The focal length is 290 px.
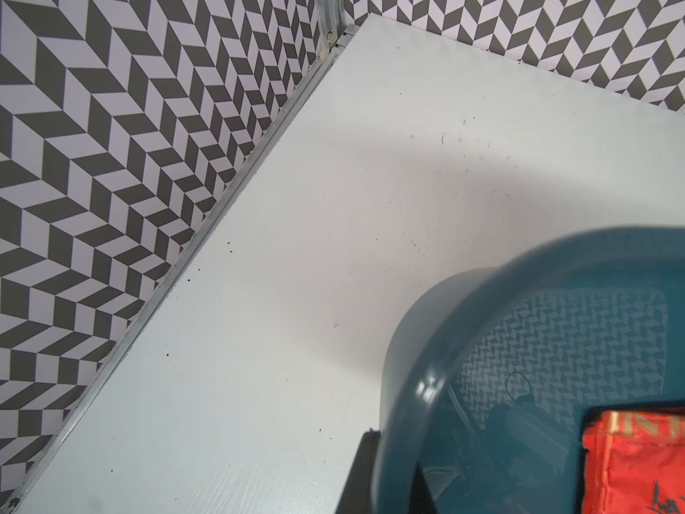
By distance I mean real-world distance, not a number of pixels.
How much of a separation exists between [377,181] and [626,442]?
0.303 m

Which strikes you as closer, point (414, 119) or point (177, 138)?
point (177, 138)

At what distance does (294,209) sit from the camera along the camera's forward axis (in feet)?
1.160

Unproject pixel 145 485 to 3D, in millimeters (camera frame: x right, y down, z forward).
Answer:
(-174, 190, 259)

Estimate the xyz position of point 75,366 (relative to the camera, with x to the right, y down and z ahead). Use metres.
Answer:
(-0.271, 0.105, 0.307)

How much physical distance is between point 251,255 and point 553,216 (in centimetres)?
35.7

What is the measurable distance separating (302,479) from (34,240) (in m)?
0.289

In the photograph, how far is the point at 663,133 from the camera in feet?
1.191

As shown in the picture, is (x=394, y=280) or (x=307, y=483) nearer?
(x=307, y=483)

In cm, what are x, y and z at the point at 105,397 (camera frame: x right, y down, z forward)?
(-23.2, 12.9, 29.2)

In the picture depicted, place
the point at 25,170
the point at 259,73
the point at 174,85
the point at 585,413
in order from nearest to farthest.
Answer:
1. the point at 585,413
2. the point at 25,170
3. the point at 174,85
4. the point at 259,73

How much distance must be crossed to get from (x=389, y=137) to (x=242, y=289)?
26.1cm

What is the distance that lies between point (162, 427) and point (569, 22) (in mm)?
642

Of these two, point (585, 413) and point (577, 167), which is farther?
point (577, 167)

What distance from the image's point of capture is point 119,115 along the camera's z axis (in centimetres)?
26.8

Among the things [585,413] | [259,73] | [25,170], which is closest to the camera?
[585,413]

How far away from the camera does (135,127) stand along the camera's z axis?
0.929 ft

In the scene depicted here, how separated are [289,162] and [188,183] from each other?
4.77 inches

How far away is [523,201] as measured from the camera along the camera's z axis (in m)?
0.335

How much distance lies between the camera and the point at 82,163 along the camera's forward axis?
0.842 feet

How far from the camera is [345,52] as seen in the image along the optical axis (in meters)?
0.454

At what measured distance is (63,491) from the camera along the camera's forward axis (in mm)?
266

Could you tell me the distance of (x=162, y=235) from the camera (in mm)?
343
